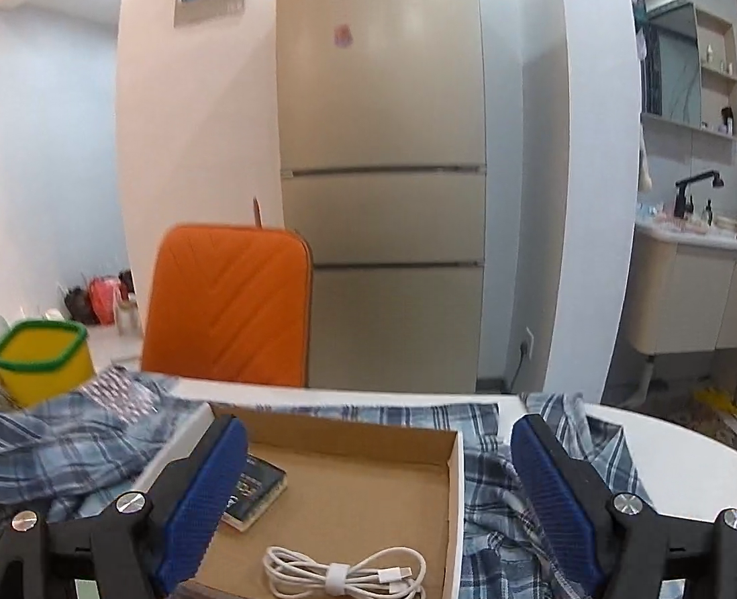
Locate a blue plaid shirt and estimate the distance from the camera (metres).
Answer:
[45, 453], 0.275 metres

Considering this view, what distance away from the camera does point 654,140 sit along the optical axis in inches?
50.57

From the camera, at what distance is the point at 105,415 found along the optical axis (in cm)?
37.2

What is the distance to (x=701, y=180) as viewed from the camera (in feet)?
4.06

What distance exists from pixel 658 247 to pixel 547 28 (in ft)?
2.51

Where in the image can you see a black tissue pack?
[263, 490]

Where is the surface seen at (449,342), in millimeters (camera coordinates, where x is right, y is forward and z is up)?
(220, 1107, -118)

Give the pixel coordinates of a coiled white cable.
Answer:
(347,581)

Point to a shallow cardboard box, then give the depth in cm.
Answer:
(458, 500), 25.3 cm

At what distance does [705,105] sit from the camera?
3.830 feet

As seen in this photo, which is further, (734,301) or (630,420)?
(734,301)

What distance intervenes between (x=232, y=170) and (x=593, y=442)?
4.958 ft

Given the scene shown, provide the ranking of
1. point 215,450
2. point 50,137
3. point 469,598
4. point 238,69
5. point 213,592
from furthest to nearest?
point 50,137 > point 238,69 > point 469,598 > point 213,592 > point 215,450

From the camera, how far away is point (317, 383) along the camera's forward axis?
1.19 metres

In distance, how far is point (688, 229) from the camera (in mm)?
1081

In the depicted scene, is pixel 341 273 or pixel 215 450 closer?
pixel 215 450

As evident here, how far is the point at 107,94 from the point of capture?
8.308 ft

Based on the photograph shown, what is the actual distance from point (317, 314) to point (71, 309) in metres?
2.44

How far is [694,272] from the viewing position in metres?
1.02

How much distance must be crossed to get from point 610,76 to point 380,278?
0.88 metres

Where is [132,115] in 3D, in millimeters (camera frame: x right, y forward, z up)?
(-1014, 1430, 789)
